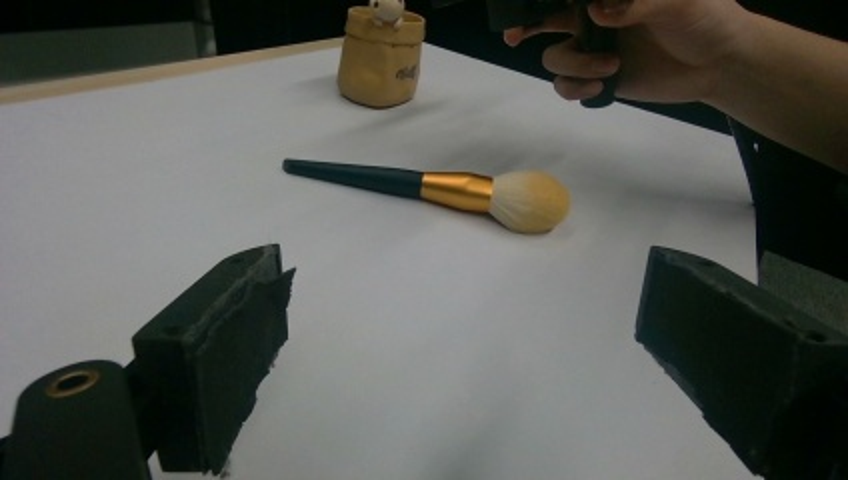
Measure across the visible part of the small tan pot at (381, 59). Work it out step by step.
Real size ≈ 7.3 cm
Opposite edges: (342, 53), (419, 64)
Apparent size = √((419 − 342)² + (64 − 53)²) = 78 px
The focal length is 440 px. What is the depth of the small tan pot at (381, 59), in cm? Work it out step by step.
Depth = focal length × real size / apparent size = 440 × 7.3 / 78 = 41.2 cm
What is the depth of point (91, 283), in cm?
19.9
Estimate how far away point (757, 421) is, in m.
0.069
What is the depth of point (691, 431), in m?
0.189
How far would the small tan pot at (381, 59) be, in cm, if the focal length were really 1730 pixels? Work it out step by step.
Depth = focal length × real size / apparent size = 1730 × 7.3 / 78 = 161.9 cm
